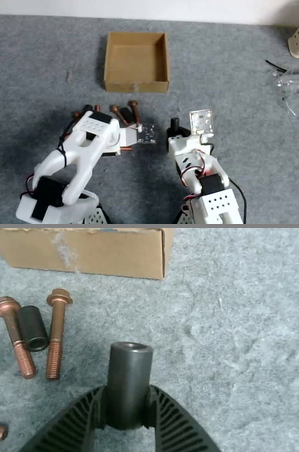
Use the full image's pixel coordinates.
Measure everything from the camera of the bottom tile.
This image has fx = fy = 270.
[request] What would the spare sleeve at (32, 328) measure tip to tip?
[reply] Best guess, 3.8 cm.
[request] From the camera, how far is the spare sleeve at (32, 328)?
[reply] Approximately 20.4 cm.
